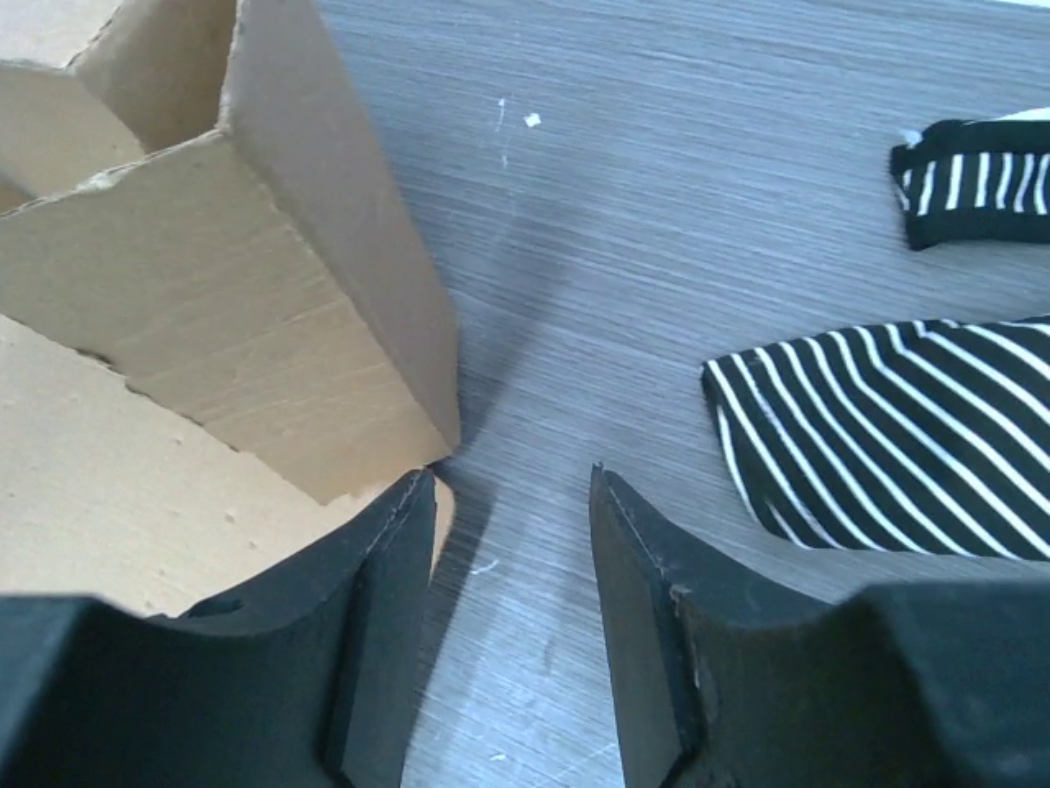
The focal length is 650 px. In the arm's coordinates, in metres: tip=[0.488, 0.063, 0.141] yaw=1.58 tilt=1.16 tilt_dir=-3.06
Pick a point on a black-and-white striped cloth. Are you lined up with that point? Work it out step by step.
Black-and-white striped cloth: at (898, 435)
Where the gripper would land, going straight down: (559, 526)
Offset right in the image ≈ 0.122 m
Offset up in the image ≈ 0.027 m
Image right, in the arm's axes = (cos(yaw), sin(yaw)) = (cos(1.58), sin(1.58)) = (-0.009, 1.000)
Image up, in the arm's axes = (-sin(yaw), cos(yaw)) = (-1.000, -0.009)
Move = offset right * image right + offset up * image up = 0.122 * (-0.009, 1.000) + 0.027 * (-1.000, -0.009) = (-0.028, 0.122) m
Target = tip + move = (0.488, 0.063) + (-0.028, 0.122) = (0.460, 0.185) m
Distance to move = sqrt((-0.028)^2 + 0.122^2) = 0.125 m
Lined up (within 0.02 m)? 0.125 >= 0.02, so no
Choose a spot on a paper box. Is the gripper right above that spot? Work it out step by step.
Paper box: at (214, 238)
Where the gripper would land, going straight down: (559, 526)
Offset right in the image ≈ -0.052 m
Offset up in the image ≈ 0.041 m
Image right, in the arm's axes = (cos(yaw), sin(yaw)) = (cos(1.58), sin(1.58)) = (-0.009, 1.000)
Image up, in the arm's axes = (-sin(yaw), cos(yaw)) = (-1.000, -0.009)
Move = offset right * image right + offset up * image up = -0.052 * (-0.009, 1.000) + 0.041 * (-1.000, -0.009) = (-0.041, -0.052) m
Target = tip + move = (0.488, 0.063) + (-0.041, -0.052) = (0.447, 0.011) m
Distance to move = sqrt((-0.041)^2 + (-0.052)^2) = 0.066 m
Lined up (within 0.02 m)? 0.066 >= 0.02, so no
